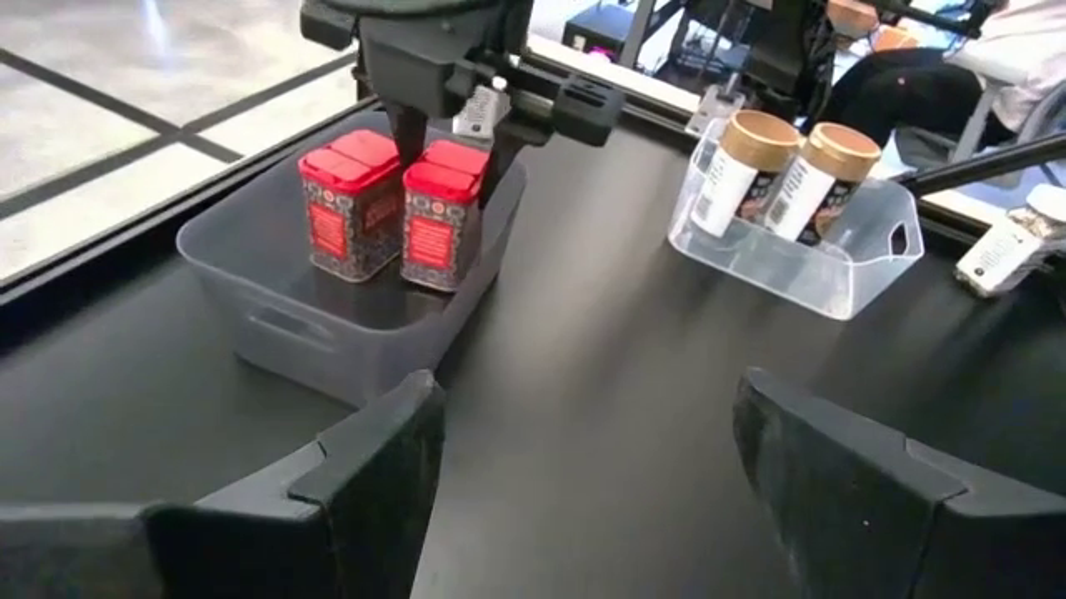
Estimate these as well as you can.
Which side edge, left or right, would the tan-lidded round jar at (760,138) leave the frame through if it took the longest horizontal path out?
left
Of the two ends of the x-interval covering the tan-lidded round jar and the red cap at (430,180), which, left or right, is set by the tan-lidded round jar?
right
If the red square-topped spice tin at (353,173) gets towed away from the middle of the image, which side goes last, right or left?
right
